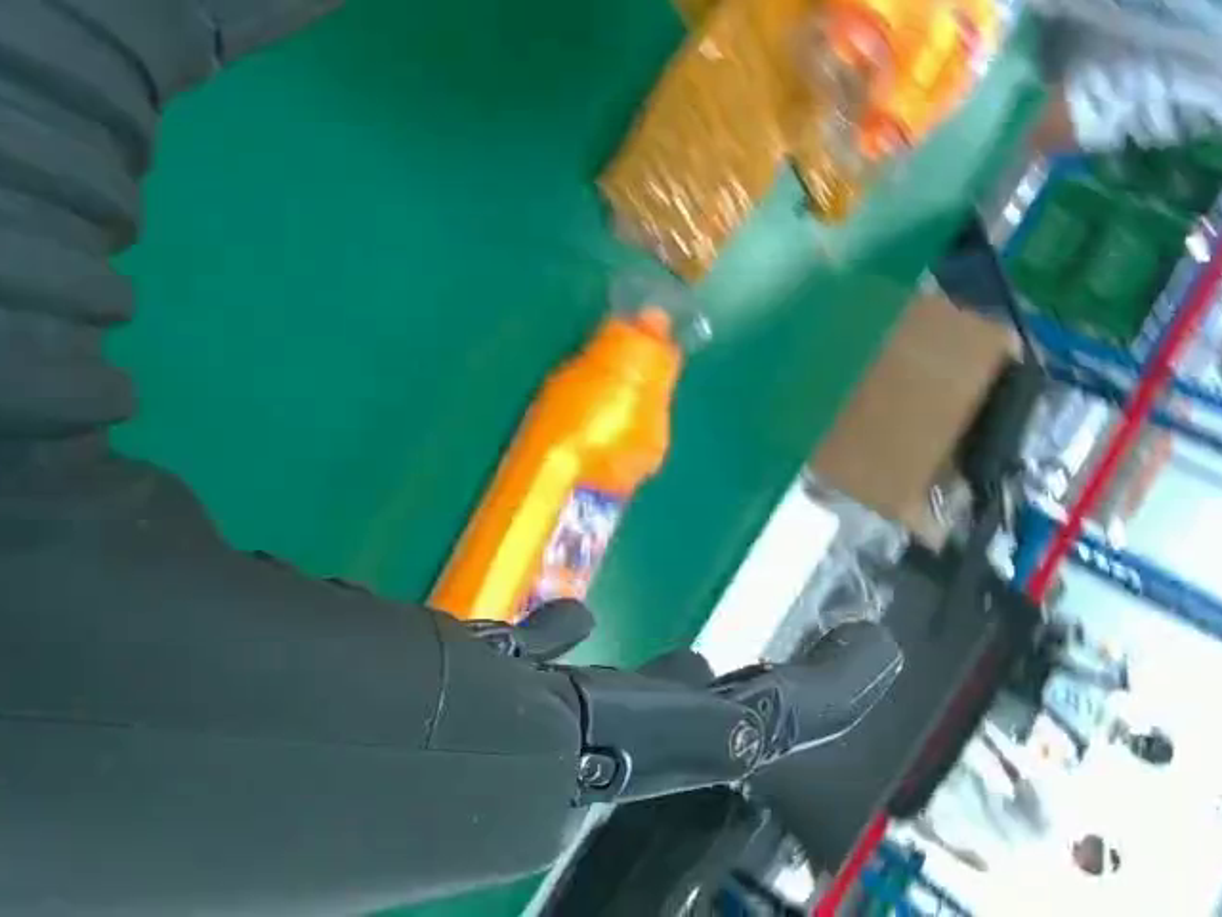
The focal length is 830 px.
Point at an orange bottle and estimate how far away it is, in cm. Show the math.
Position in the image: (587, 449)
Edges: (514, 440), (627, 500)
Apparent size = sqrt((627 - 514)^2 + (500 - 440)^2) = 128 px
Real size ≈ 7.0 cm
Depth = focal length * real size / apparent size = 830 * 7.0 / 128 = 45.4 cm
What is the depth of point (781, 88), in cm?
49.1
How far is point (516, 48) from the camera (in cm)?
35.3
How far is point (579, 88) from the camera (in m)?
0.391
